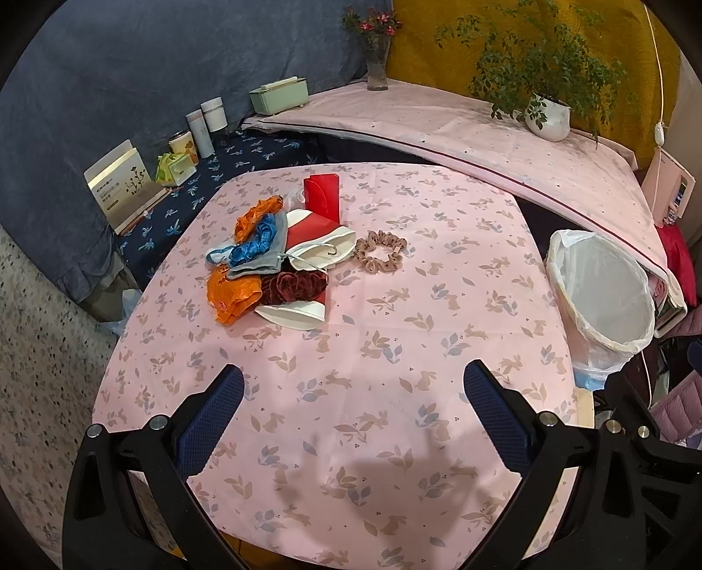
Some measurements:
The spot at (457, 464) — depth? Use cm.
Roughly 20.2 centimetres from the viewpoint.
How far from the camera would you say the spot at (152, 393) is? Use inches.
That's 10.7 inches.
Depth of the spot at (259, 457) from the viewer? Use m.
Roughly 0.225 metres from the viewpoint.
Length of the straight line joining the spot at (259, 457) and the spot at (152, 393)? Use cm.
Around 18.6 centimetres, point to point.
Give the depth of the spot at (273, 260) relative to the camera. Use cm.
I'd estimate 28.5 centimetres.
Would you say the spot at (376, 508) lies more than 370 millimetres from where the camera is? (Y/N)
N
